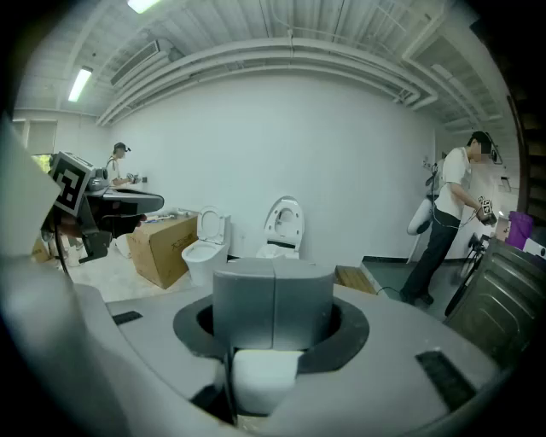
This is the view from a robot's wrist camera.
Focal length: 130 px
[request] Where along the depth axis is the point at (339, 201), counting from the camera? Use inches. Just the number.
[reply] 55.7
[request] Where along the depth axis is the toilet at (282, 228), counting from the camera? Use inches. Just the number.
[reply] 56.9
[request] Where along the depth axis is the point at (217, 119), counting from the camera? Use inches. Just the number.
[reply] 53.5
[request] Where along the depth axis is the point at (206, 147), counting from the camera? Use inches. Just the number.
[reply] 57.6
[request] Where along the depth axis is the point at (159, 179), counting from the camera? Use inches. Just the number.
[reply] 66.2
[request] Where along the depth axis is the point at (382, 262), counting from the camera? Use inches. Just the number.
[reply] 58.1
